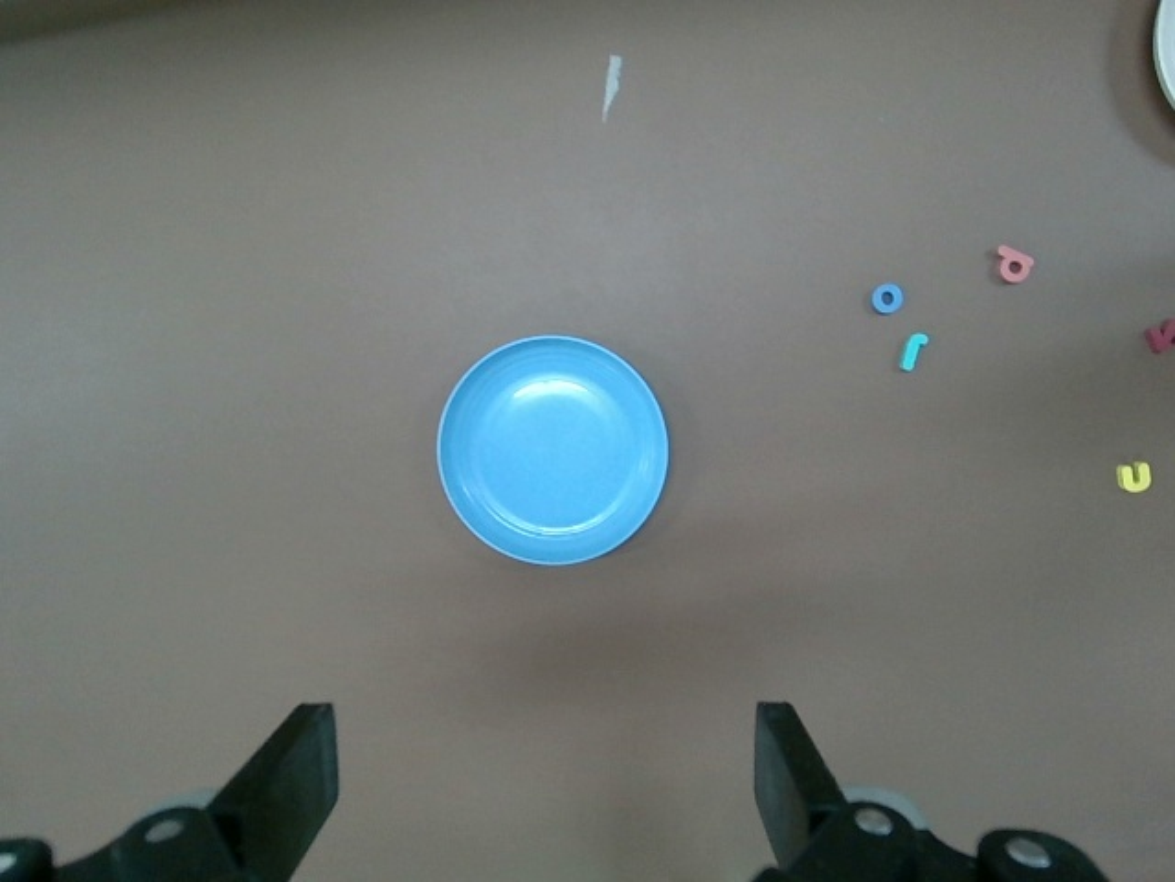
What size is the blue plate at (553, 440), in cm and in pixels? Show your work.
Actual size ≈ 19.7 cm
Edges: (437, 450), (667, 450)
Size in the image = 667 − 437 = 230 px
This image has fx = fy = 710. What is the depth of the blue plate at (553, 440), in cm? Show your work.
Depth = focal length × actual size / size in the image = 710 × 19.7 / 230 = 60.8 cm
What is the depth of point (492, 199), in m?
0.61
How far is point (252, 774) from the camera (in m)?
0.12
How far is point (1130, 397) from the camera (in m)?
0.61
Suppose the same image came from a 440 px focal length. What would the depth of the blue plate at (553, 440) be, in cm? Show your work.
Depth = focal length × actual size / size in the image = 440 × 19.7 / 230 = 37.7 cm
